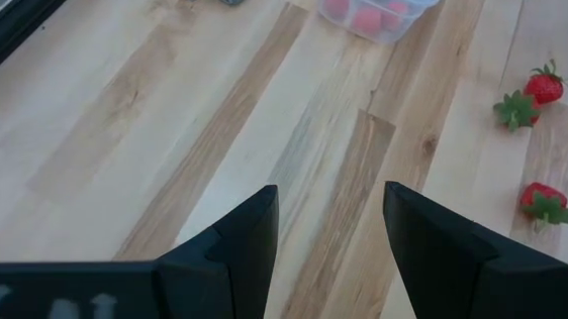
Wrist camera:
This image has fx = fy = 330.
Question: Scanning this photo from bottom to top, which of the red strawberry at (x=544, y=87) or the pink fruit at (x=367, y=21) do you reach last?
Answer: the pink fruit

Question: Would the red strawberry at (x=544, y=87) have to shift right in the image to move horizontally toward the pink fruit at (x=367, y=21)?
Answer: no

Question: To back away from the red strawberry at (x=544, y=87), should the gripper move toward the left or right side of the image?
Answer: left

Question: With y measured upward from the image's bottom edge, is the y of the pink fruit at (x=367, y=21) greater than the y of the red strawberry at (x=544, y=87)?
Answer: yes

